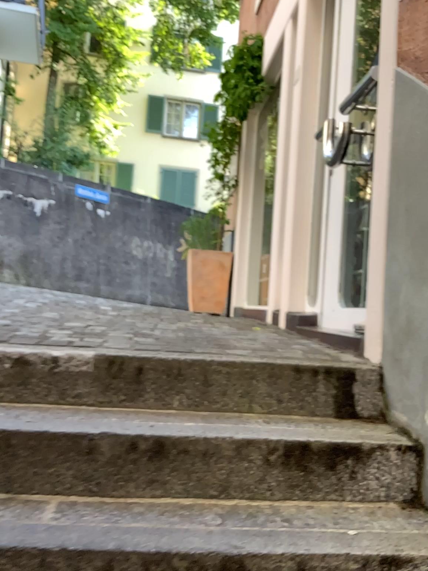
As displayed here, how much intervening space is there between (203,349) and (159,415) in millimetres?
479

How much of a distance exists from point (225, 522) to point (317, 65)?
3.01 meters

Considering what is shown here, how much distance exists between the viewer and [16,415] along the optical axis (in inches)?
62.9

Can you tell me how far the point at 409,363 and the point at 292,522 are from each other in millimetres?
573

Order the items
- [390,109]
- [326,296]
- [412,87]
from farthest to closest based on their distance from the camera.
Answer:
[326,296]
[390,109]
[412,87]

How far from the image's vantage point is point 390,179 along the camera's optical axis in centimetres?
191

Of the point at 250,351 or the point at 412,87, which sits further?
the point at 250,351

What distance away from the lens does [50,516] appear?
136 cm

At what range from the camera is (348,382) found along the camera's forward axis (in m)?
1.92

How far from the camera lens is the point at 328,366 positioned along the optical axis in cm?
189

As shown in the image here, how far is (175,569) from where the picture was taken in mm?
1256

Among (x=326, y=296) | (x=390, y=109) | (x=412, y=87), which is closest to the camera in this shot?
(x=412, y=87)

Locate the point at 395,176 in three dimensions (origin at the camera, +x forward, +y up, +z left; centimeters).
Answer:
(188, 35, -58)

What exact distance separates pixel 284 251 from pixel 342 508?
2401 mm

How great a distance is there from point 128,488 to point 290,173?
279 cm

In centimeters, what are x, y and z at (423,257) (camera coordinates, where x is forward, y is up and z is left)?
(164, 8, -58)

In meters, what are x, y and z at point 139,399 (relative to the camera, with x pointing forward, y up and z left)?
(1.84, -0.35, 0.23)

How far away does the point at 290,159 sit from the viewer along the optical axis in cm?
395

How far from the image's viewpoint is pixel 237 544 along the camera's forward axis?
129 centimetres

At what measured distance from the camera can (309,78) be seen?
12.4 feet

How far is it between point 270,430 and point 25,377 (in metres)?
0.75

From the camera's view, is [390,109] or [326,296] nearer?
[390,109]
